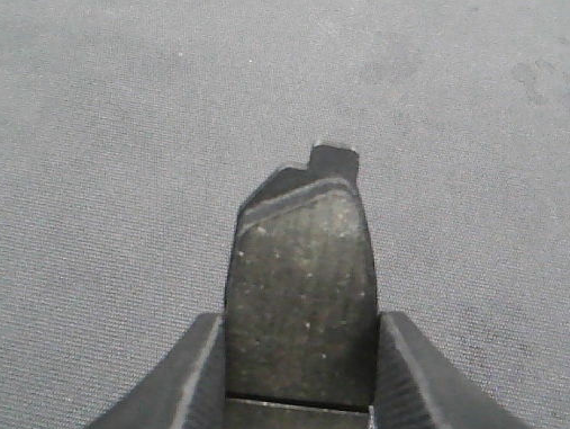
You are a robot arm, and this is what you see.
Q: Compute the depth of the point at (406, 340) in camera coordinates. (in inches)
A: around 4.0 inches
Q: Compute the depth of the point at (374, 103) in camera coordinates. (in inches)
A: around 16.8 inches
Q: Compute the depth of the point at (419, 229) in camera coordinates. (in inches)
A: around 14.4 inches
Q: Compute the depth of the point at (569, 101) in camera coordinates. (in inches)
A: around 17.0 inches
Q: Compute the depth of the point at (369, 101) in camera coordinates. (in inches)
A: around 16.8 inches
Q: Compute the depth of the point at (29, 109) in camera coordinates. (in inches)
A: around 16.2 inches
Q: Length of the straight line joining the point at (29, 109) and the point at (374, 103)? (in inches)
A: around 10.0 inches
